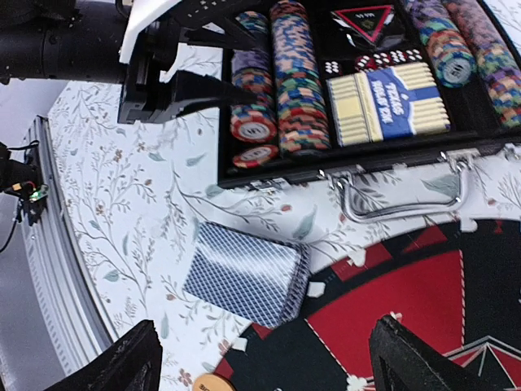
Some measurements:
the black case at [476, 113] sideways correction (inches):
7.1 to the right
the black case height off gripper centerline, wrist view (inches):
2.8 up
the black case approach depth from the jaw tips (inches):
5.1
